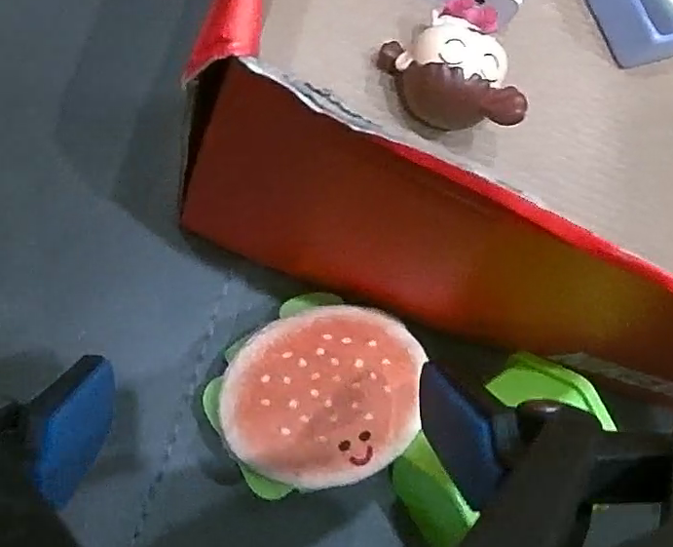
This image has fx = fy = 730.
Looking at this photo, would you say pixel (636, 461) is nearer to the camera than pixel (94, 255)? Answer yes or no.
yes
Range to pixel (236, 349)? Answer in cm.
around 21.6 cm
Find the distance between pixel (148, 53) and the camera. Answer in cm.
around 20.8 cm
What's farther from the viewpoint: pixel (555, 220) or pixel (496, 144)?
pixel (496, 144)
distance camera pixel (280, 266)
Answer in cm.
around 21.3 cm
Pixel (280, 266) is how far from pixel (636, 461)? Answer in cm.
around 13.6 cm
